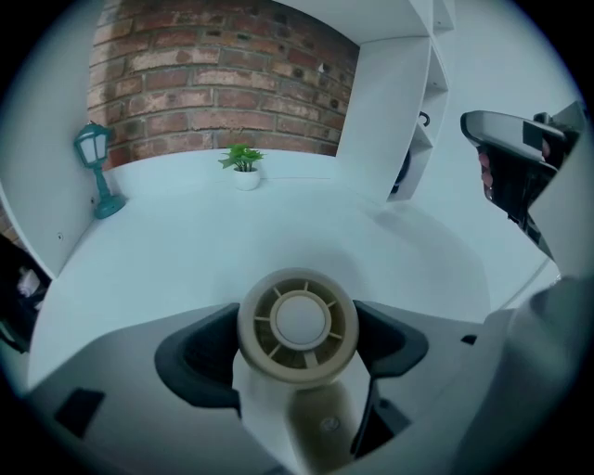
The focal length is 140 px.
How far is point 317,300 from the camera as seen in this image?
0.271 ft

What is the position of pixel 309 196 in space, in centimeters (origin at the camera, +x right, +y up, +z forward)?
(3.1, 10.0, 34.3)

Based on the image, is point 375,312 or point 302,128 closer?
point 375,312

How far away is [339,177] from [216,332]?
1.772 ft

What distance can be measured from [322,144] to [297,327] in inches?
24.77

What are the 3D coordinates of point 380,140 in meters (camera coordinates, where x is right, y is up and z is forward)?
(0.237, 0.272, 0.321)

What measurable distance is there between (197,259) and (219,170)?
26.4 centimetres

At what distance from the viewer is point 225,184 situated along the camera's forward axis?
1.047 feet

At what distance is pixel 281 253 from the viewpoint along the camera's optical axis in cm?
18.6

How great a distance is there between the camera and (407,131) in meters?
0.250

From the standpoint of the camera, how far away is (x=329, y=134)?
0.502 m

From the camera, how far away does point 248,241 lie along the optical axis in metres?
0.191

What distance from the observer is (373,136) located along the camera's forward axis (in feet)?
1.091

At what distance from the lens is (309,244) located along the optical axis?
0.685ft

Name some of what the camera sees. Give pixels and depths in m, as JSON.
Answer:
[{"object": "little tan fan", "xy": [297, 323], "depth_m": 0.076}]

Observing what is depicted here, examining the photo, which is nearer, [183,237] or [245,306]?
[245,306]

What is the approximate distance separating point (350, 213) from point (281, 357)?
0.302m

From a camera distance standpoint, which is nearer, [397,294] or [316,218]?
[397,294]
